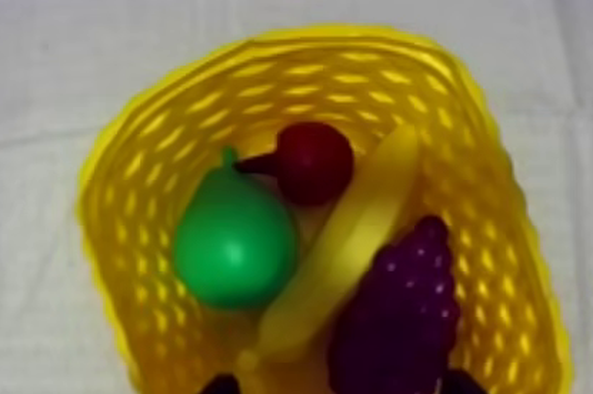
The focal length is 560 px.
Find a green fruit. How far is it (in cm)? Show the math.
Position in the image: (233, 241)
Endpoints: (185, 286), (275, 197)
Apparent size = sqrt((275 - 185)^2 + (286 - 197)^2) = 127 px
Physical size: about 6.3 cm
Distance = focal length * physical size / apparent size = 560 * 6.3 / 127 = 27.8 cm
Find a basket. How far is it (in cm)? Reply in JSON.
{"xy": [360, 77], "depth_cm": 26.6}
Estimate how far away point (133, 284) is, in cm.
22.7
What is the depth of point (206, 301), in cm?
26.8
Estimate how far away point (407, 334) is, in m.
0.28
